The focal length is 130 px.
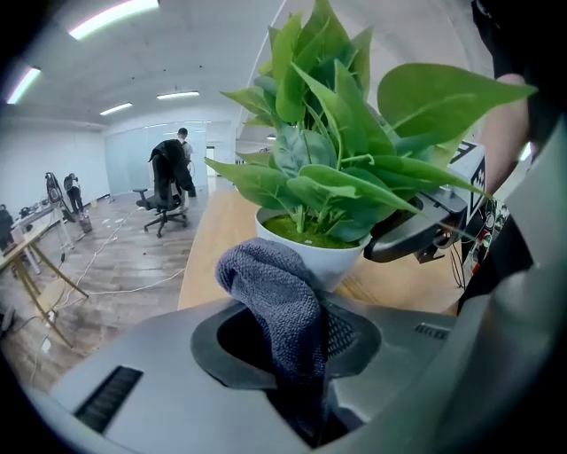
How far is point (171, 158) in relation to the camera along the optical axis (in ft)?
3.826

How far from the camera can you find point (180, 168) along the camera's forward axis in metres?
1.338

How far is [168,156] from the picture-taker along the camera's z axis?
1127 mm

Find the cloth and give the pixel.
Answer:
(275, 293)

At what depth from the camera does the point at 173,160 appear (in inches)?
47.43

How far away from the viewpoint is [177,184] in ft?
4.847

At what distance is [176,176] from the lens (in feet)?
4.415
